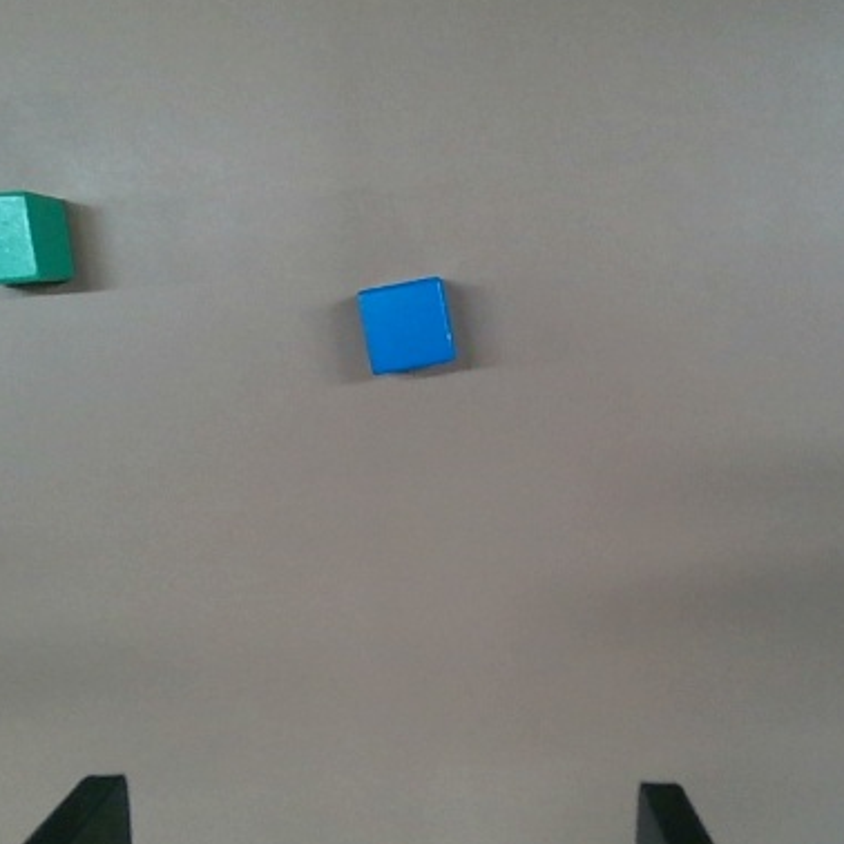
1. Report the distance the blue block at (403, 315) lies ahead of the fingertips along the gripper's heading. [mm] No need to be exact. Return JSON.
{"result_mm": 358}
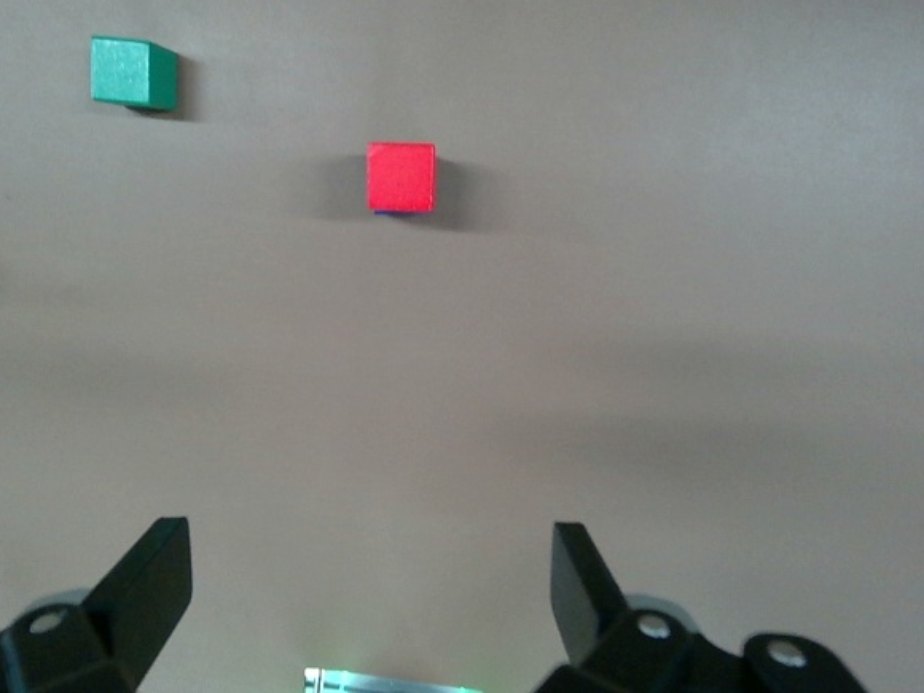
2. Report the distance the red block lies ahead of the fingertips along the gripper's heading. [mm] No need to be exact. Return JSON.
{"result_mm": 308}
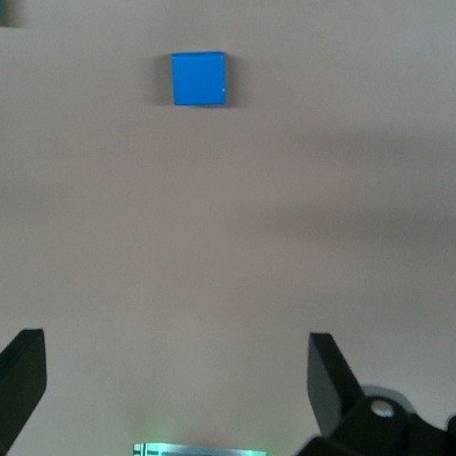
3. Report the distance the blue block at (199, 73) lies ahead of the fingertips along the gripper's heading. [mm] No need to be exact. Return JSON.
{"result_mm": 283}
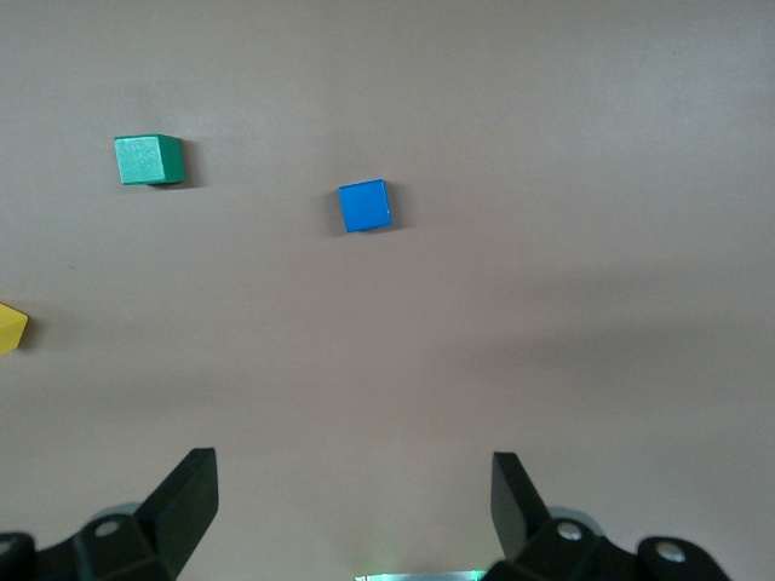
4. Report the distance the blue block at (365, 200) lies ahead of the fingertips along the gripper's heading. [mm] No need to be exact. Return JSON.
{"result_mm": 358}
